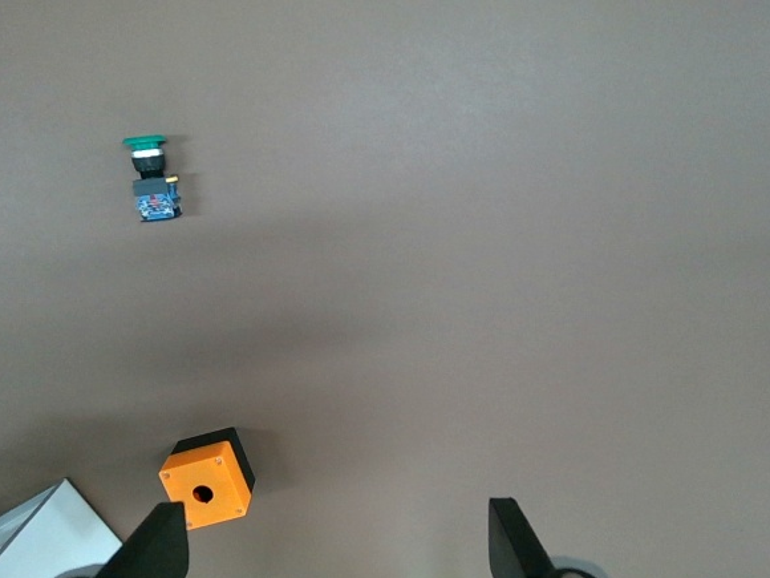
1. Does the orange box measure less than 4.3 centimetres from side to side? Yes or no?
No.
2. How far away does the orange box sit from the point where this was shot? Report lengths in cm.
Approx. 54.4 centimetres.
